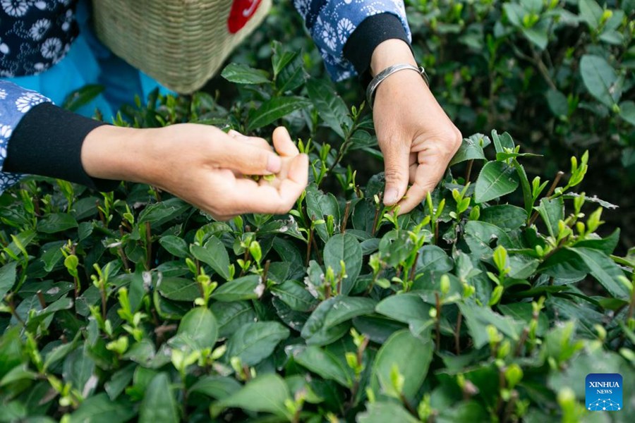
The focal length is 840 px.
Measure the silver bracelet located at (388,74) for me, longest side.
about 6.6 cm
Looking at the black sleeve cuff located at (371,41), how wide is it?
about 7.5 cm
